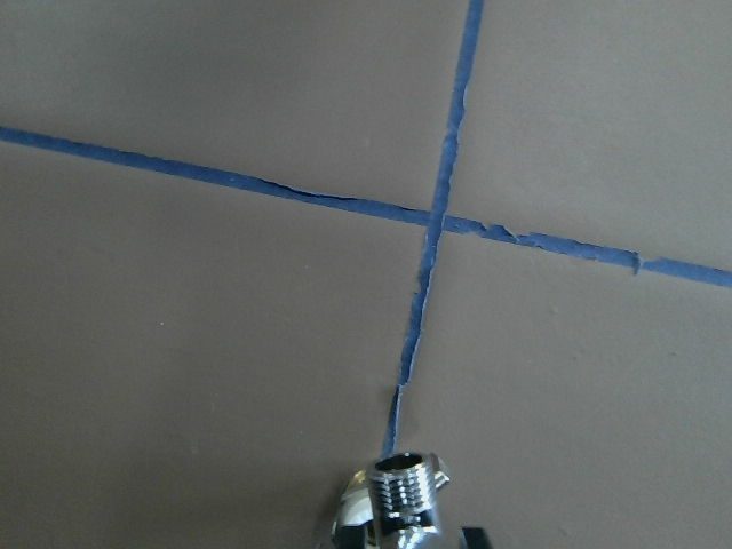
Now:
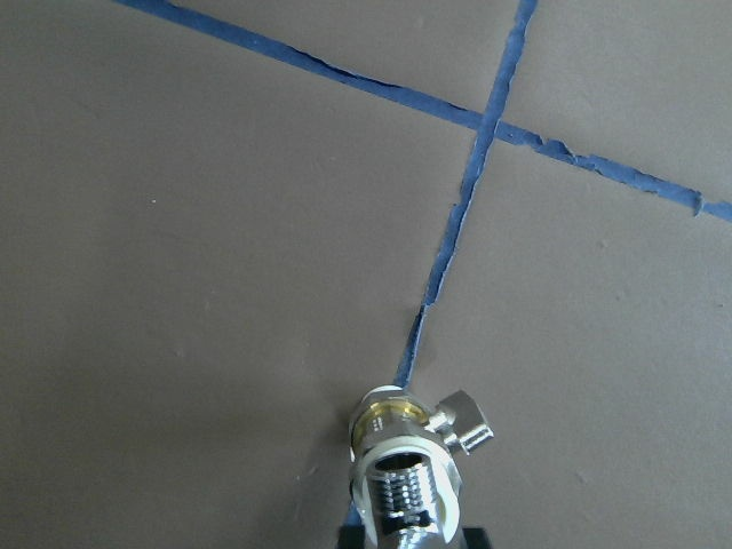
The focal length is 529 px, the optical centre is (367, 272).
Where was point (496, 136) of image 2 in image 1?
[444, 229]
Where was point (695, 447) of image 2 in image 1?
[671, 491]
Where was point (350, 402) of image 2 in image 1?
[342, 479]
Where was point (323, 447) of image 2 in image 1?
[323, 524]
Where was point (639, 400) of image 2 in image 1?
[610, 452]
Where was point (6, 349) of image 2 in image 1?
[51, 463]
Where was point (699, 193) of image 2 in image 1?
[636, 254]
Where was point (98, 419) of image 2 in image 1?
[130, 517]
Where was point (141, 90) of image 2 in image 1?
[144, 233]
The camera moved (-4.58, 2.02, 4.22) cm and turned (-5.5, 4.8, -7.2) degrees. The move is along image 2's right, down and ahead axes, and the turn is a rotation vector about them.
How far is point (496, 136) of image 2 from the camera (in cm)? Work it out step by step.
Match in image 1: (444, 229)
Lens distortion: small
Without the rotation = (444, 229) rotated by (5.5, -4.8, 7.2) degrees = (408, 185)
Disparity in x = 408 − 496 = -88 px
Pixels from centre = 408 − 367 = 41 px
Depth = (focal length × move right − pixels from centre × move ahead) / disparity = (529 × (-4.58) − 41 × 4.22) / (-88) = (-2422.82 − 173.02) / (-88) = -2595.84 / (-88) = 29.5 cm
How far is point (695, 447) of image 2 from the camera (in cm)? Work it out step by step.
Match in image 1: (671, 491)
Lens distortion: small
Without the rotation = (671, 491) rotated by (5.5, -4.8, 7.2) degrees = (581, 457)
Disparity in x = 581 − 695 = -114 px
Pixels from centre = 581 − 367 = 214 px
Depth = (focal length × move right − pixels from centre × move ahead) / disparity = (529 × (-4.58) − 214 × 4.22) / (-114) = (-2422.82 − 903.08) / (-114) = -3325.9 / (-114) = 29.2 cm
